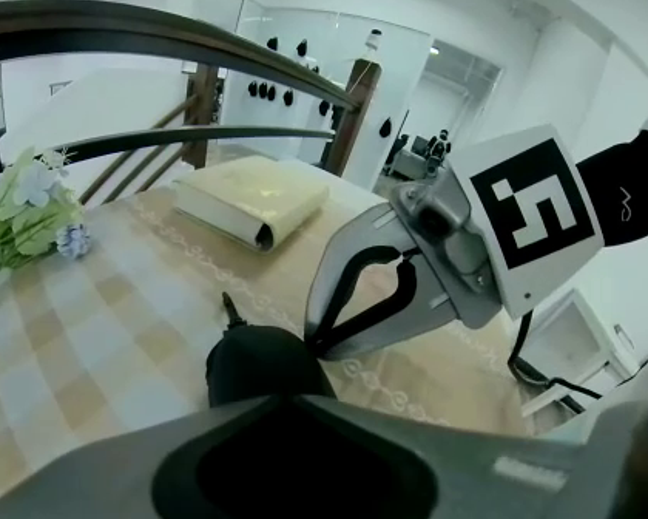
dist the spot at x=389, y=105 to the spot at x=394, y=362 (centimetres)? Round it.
349cm
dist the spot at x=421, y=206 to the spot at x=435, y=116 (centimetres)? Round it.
524cm
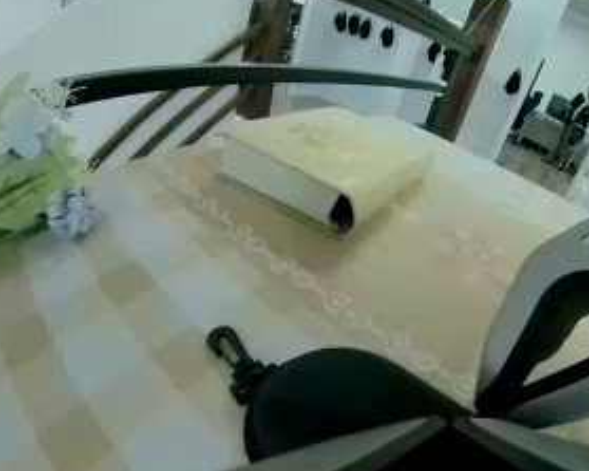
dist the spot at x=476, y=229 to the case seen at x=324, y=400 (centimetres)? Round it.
28cm
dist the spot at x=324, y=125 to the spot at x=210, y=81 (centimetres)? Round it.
24cm
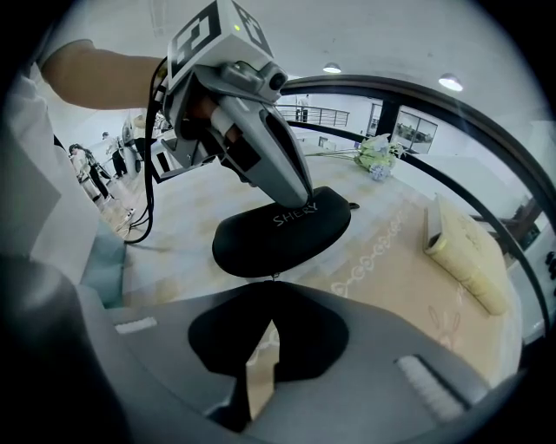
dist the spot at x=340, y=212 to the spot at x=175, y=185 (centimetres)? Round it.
37cm
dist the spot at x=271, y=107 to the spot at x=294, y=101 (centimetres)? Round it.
582cm
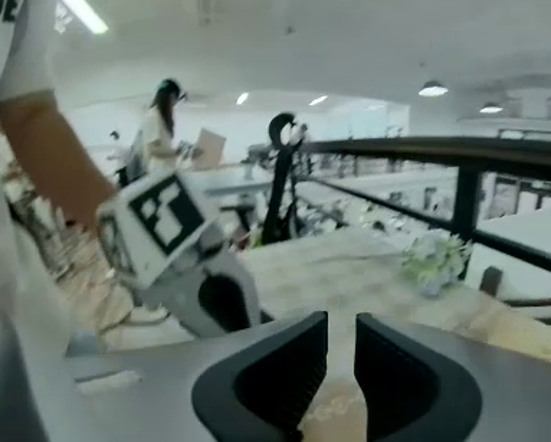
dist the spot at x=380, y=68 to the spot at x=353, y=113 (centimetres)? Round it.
144cm
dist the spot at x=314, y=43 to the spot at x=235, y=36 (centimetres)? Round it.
143cm
